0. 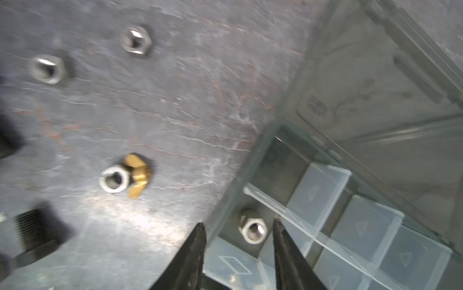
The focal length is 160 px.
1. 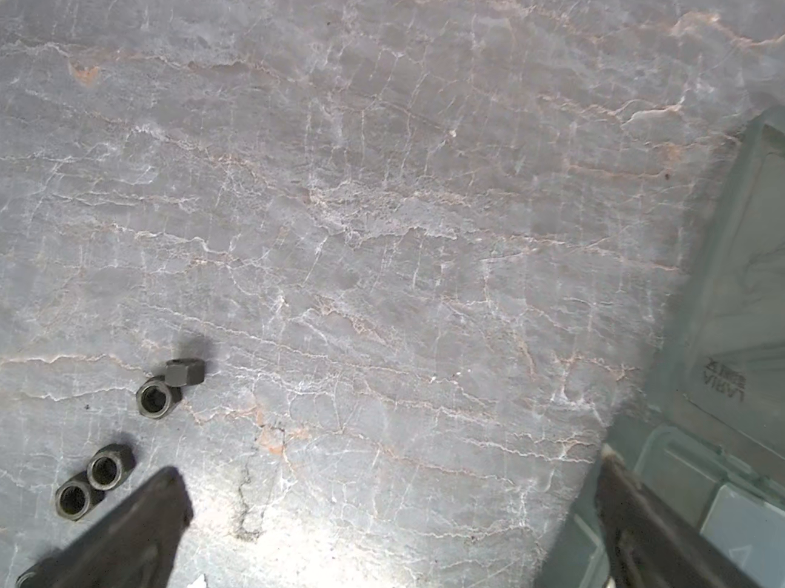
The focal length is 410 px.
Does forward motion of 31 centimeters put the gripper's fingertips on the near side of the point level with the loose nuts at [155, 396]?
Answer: no
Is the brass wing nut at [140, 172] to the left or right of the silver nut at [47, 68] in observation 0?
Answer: right
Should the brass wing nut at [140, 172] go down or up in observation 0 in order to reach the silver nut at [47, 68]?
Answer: up
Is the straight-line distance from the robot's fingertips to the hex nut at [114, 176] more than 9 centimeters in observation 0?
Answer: yes
